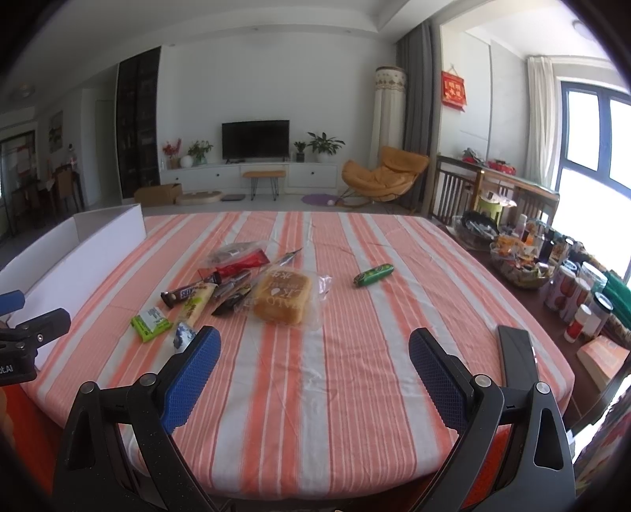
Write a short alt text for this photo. Gripper arms in front of a table of packaged snacks in a bright living room.
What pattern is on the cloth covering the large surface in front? Orange-pink and white stripes
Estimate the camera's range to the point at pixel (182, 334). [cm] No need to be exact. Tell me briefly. I'd estimate 24 centimeters.
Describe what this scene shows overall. A robot's or gripper's arms reach in over a cloth-covered surface scattered with packaged snacks and a bagged loaf of bread, next to an open white box. Jars and other containers crowd a side surface on the right. Behind is a bright living room with a television on a white cabinet, potted plants and a tan lounge chair.
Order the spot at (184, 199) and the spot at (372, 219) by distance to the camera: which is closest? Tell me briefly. It's the spot at (372, 219).
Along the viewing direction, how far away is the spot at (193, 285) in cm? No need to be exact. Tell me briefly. It's about 36 centimeters away.
